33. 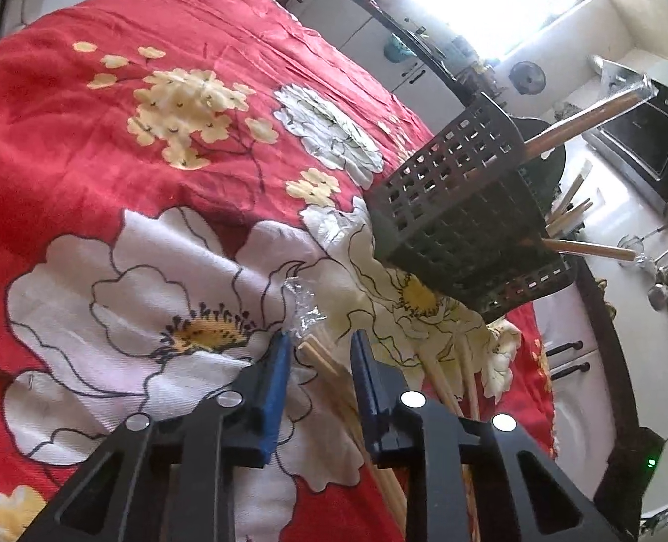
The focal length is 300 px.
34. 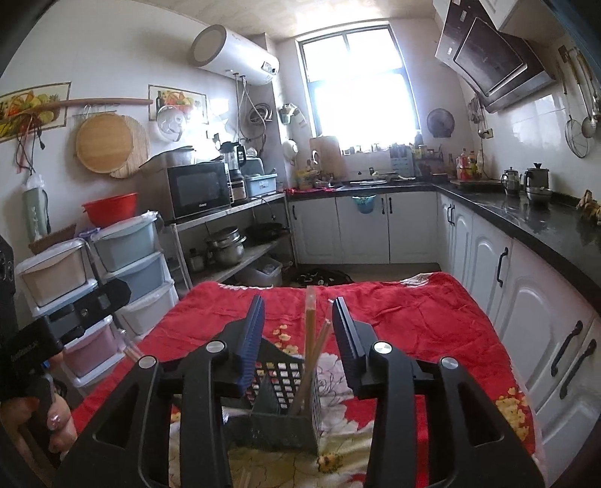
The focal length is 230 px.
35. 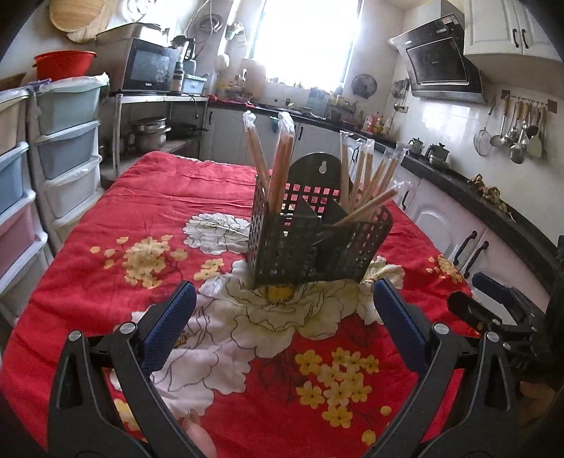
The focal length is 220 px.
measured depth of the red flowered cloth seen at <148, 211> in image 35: 13 inches.
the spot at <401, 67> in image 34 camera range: 66 inches.
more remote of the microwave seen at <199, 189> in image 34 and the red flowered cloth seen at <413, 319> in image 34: The microwave.
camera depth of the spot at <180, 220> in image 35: 13 inches.
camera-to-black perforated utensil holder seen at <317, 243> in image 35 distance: 10 inches.
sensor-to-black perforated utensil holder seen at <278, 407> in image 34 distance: 10 inches.
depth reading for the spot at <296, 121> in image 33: 8 inches.
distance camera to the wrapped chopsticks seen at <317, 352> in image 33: 5 inches.
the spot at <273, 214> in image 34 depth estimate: 80 inches.
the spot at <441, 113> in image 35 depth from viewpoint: 45 inches.
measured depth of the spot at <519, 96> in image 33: 68 inches.
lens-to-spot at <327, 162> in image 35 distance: 11 inches.
